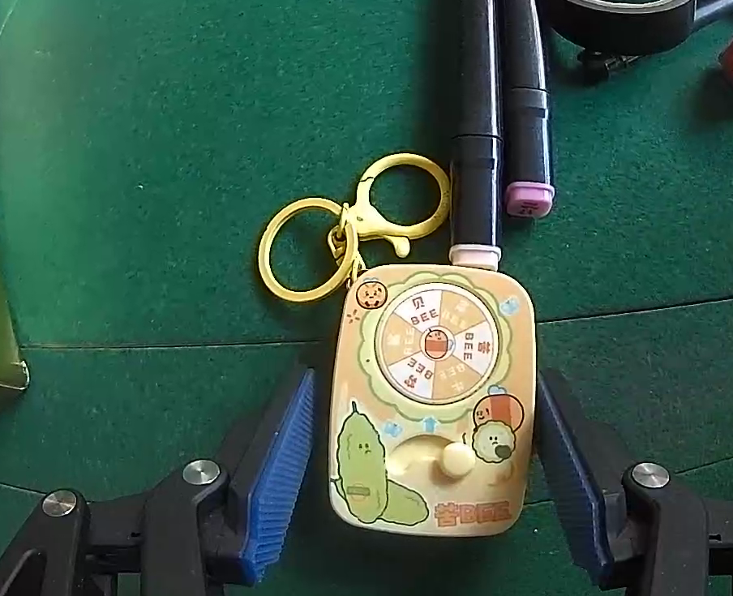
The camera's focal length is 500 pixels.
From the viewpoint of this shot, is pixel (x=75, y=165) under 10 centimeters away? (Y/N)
N
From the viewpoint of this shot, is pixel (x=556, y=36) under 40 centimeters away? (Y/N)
Y
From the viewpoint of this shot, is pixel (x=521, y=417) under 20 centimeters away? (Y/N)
Y
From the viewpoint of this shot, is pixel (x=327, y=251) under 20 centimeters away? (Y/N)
Y
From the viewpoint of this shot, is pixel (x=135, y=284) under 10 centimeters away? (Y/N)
N
